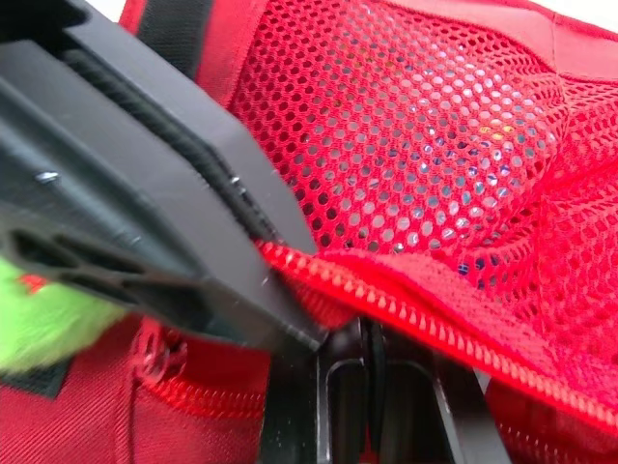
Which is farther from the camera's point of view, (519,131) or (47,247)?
(519,131)

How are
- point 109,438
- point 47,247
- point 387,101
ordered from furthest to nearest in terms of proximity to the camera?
1. point 387,101
2. point 109,438
3. point 47,247

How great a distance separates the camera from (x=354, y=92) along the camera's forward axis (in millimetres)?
118

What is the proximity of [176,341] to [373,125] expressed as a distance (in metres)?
0.08

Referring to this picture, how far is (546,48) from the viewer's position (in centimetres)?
14.4

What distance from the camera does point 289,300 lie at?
62 mm

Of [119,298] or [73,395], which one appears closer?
[119,298]

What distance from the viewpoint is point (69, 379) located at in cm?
8.9

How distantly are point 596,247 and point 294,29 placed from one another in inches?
4.60

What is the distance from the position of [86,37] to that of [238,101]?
5.8 centimetres

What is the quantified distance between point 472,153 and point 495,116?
0.02m

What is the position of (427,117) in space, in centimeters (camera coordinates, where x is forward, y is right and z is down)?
(11.5, 3.6, -3.6)

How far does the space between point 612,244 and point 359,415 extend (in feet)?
0.30

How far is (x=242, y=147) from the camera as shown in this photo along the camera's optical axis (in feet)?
0.21

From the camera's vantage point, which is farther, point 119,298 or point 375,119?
point 375,119

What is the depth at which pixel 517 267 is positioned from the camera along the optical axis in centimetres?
9.7

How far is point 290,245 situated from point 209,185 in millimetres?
16

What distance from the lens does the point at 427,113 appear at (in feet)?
0.38

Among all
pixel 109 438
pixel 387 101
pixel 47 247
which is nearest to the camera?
pixel 47 247

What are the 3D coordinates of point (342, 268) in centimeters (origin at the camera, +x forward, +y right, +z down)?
(6.1, 0.5, 0.6)

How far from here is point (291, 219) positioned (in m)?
0.06

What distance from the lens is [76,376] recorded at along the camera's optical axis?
89 mm

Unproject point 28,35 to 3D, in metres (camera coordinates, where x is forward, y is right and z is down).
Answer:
(0.058, -0.044, -0.031)
